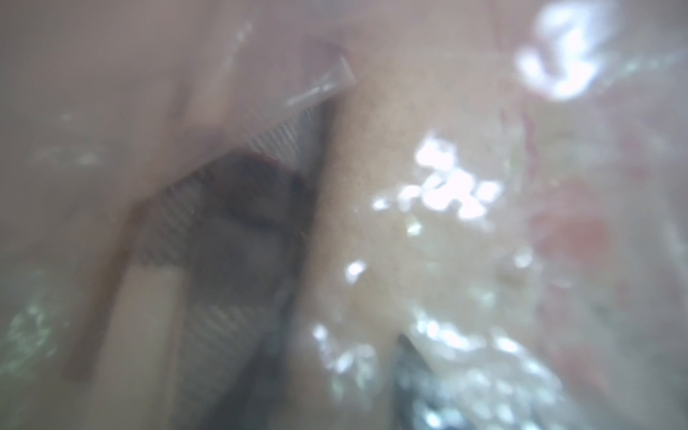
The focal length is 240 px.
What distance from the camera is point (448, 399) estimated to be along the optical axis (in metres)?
0.128

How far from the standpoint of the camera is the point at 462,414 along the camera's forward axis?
0.109 m

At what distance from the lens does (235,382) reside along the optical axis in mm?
107

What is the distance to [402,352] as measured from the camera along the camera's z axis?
8.2 cm

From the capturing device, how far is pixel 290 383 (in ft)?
0.335

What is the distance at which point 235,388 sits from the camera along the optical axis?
106 mm

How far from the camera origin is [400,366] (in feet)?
0.283

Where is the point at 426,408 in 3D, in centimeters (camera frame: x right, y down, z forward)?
(2.3, 4.8, 6.3)

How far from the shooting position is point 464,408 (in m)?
0.115

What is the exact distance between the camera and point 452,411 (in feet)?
0.252
